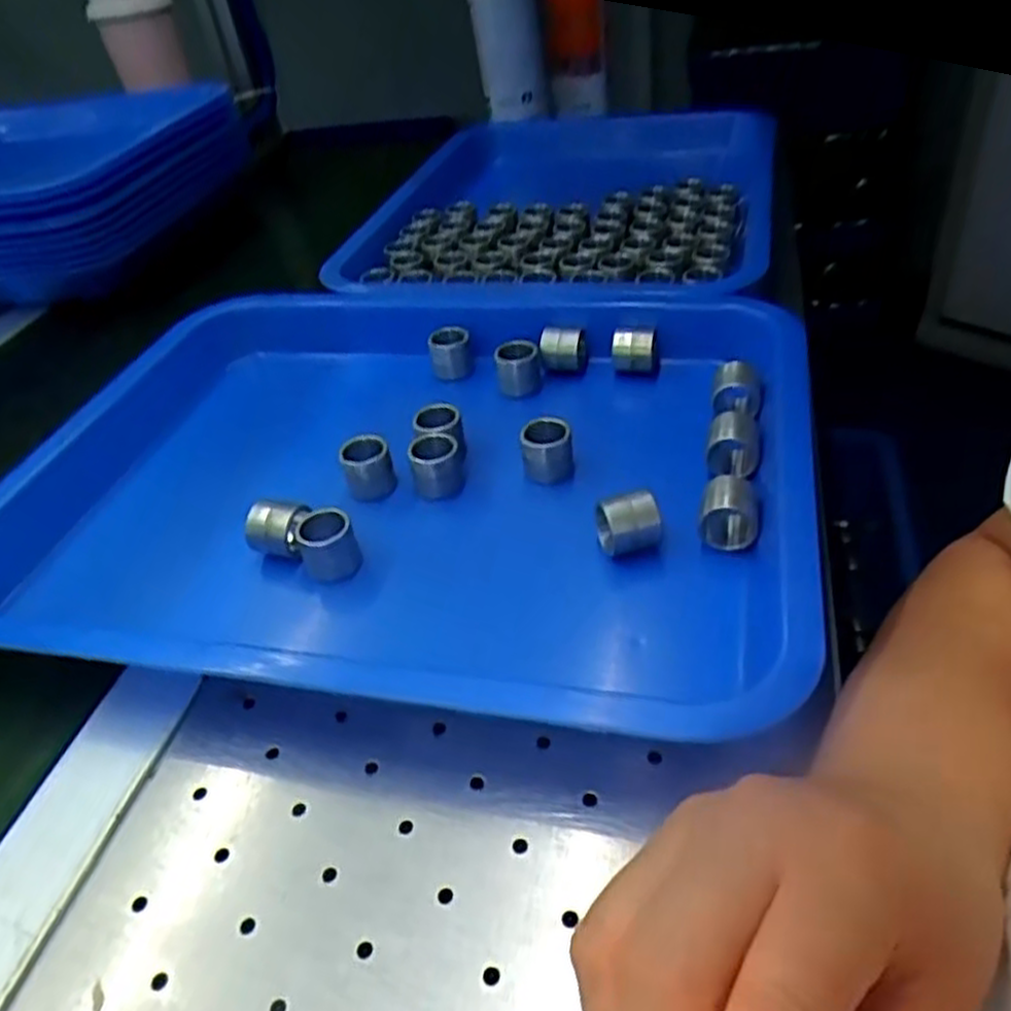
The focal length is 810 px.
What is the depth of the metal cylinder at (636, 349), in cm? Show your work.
Opposite edges: (633, 328), (633, 374)
Physical size: about 2.7 cm
Apparent size = 374 - 328 = 46 px
Depth = focal length * physical size / apparent size = 810 * 2.7 / 46 = 47.5 cm
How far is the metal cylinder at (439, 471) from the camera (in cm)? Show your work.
Opposite edges: (436, 432), (436, 501)
Physical size: about 3.4 cm
Apparent size = 501 - 432 = 69 px
Depth = focal length * physical size / apparent size = 810 * 3.4 / 69 = 39.9 cm
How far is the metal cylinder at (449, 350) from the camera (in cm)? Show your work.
Opposite edges: (449, 326), (449, 381)
Physical size: about 3.4 cm
Apparent size = 381 - 326 = 55 px
Depth = focal length * physical size / apparent size = 810 * 3.4 / 55 = 50.1 cm
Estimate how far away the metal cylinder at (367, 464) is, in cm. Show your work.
Opposite edges: (358, 435), (376, 502)
Physical size: about 3.5 cm
Apparent size = sqrt((376 - 358)^2 + (502 - 435)^2) = 69 px
Depth = focal length * physical size / apparent size = 810 * 3.5 / 69 = 41.1 cm
